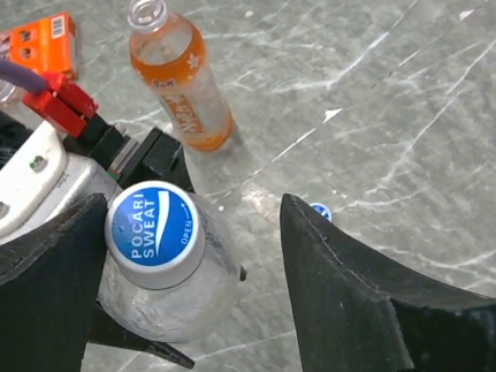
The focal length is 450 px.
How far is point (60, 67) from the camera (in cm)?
59.0
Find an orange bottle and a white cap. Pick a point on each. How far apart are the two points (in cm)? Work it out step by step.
Orange bottle: at (166, 43), depth ~ 35.5 cm
White cap: at (155, 237), depth ~ 13.0 cm
Offset across the image ~ 11.0 cm
Depth offset = 35.5 - 13.0 = 22.5 cm
Distance = sqrt(offset across the image**2 + depth offset**2) = sqrt(11.0**2 + 22.5**2) = 25.0 cm
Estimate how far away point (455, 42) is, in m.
0.507
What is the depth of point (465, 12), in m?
0.518
